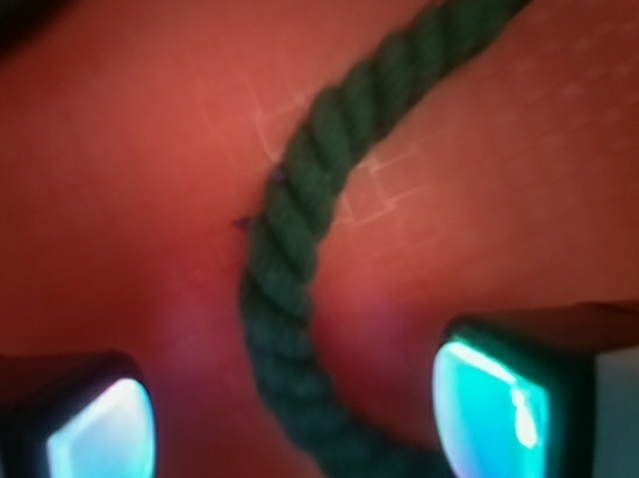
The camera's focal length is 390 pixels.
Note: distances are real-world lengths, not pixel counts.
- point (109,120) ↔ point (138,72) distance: 13 millimetres
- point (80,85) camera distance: 83 millimetres
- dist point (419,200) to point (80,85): 84 millimetres
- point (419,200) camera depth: 92 millimetres
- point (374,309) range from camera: 94 millimetres
